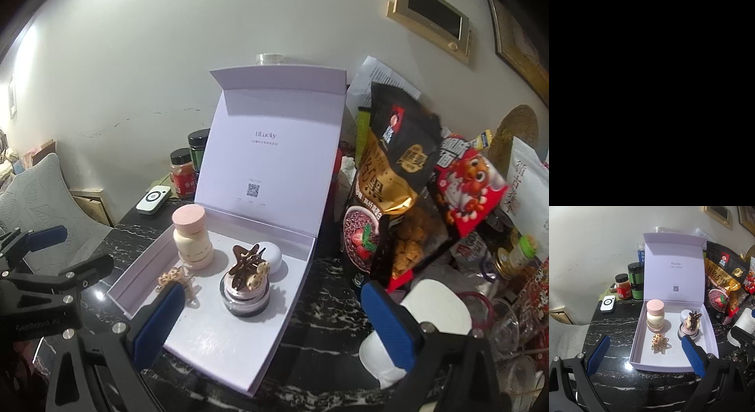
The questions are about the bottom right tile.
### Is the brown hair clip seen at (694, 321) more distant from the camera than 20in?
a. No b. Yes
a

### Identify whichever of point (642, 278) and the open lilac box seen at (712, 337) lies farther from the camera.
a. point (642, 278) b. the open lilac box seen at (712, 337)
a

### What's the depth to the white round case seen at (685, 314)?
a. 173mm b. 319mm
b

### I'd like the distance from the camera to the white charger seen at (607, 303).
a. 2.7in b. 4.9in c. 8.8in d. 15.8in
d

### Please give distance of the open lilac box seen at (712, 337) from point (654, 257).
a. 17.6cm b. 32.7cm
b

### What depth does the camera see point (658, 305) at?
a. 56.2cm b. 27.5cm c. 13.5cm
b

